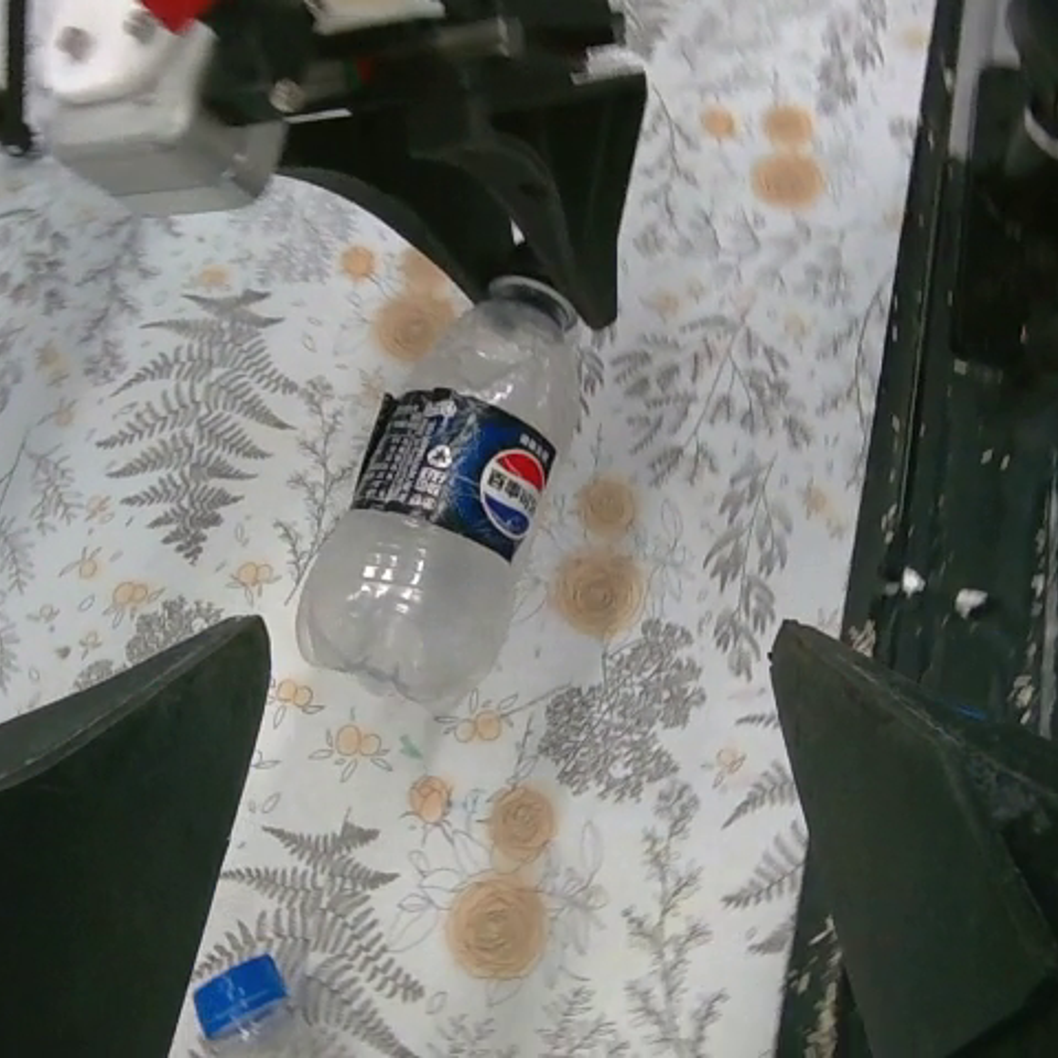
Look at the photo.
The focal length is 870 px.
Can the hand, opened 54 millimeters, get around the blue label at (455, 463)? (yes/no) yes
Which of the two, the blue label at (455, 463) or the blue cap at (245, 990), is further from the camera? blue cap
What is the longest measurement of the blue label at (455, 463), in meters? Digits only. 0.054
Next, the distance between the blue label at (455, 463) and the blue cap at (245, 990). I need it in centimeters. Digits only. 20.3
